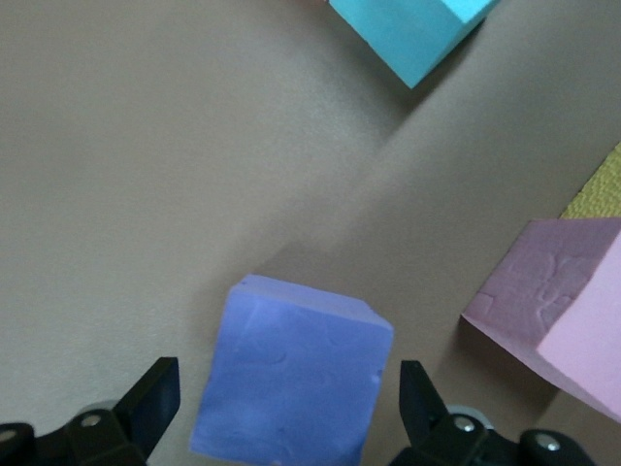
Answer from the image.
what sideways move puts the gripper in line with the pink block seen at (548, 305)?
right: 10.1 centimetres
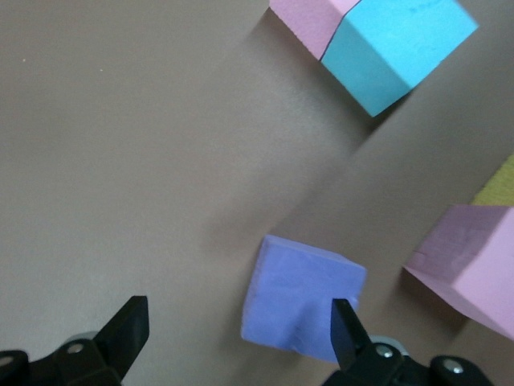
what sideways move puts the gripper in line with the purple block seen at (297, 281)?
right: 3.3 centimetres
